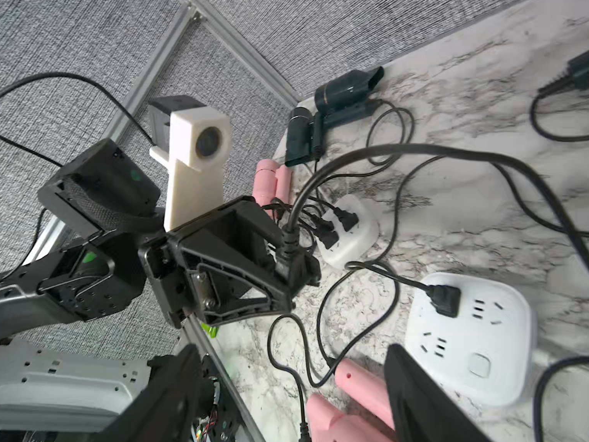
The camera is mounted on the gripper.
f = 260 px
**Which is further into the scene, the spot at pixel x=546, y=290 or the spot at pixel x=184, y=245?**
the spot at pixel x=546, y=290

**Which is at less depth: the spot at pixel x=160, y=254 or the spot at pixel x=554, y=212?**
the spot at pixel x=160, y=254

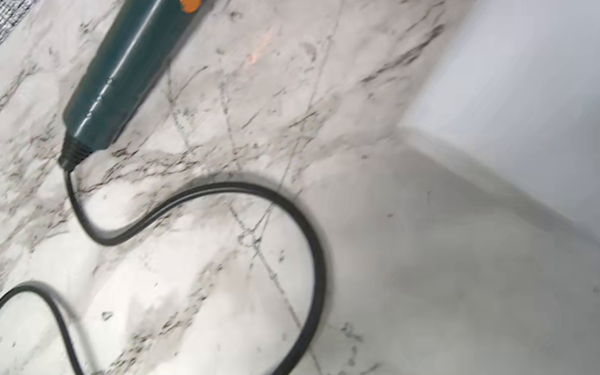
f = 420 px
**Which is further into the scene, the spot at pixel x=377, y=90 or the spot at pixel x=235, y=114?**
the spot at pixel x=235, y=114

**Which is at less depth: the spot at pixel x=333, y=4 or the spot at pixel x=407, y=333?**
the spot at pixel x=407, y=333

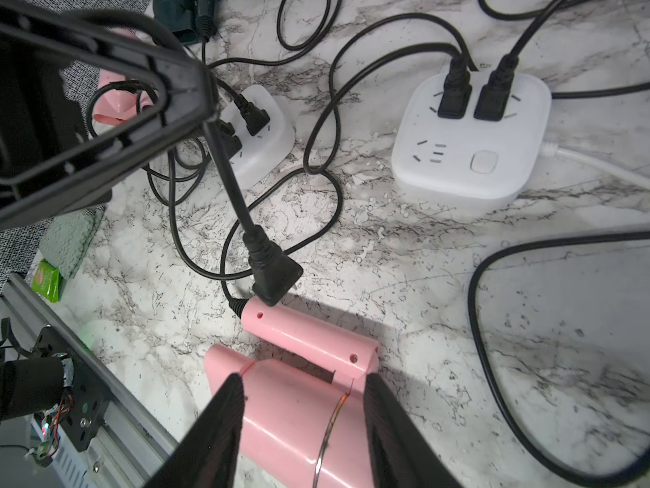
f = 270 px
**Which is further into the scene, the spot at pixel x=371, y=412 or the spot at pixel x=363, y=261?**
the spot at pixel x=363, y=261

**Which is at less depth: the spot at pixel x=27, y=452 or the spot at pixel x=423, y=148?**
the spot at pixel x=423, y=148

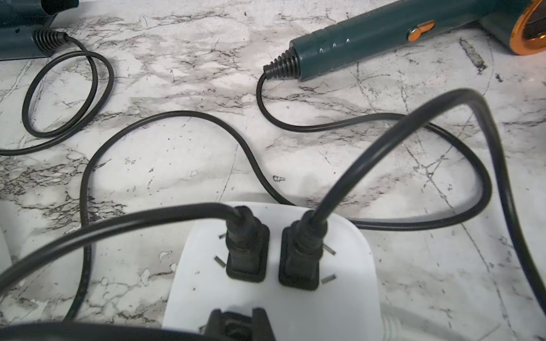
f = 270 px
**Which is further into the scene, the spot at pixel x=410, y=271 or the spot at pixel x=178, y=50?**
the spot at pixel x=178, y=50

**Which is at less depth: the spot at pixel x=440, y=5 or the spot at pixel x=504, y=253?**
the spot at pixel x=504, y=253

